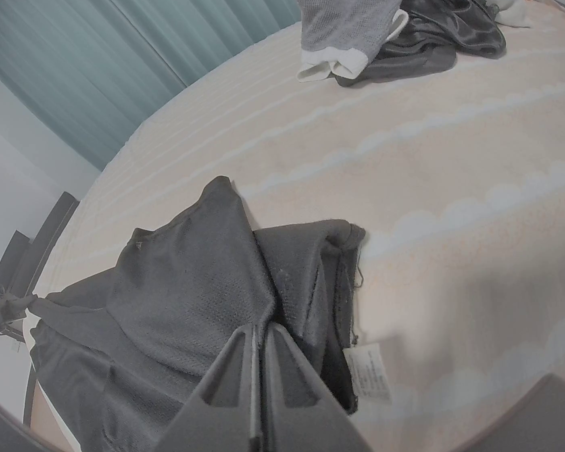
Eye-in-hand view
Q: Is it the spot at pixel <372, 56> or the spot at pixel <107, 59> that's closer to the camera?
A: The spot at pixel <372, 56> is closer to the camera.
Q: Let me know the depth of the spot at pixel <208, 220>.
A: Roughly 163mm.
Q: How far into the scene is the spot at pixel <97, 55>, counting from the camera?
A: Somewhere near 914mm.
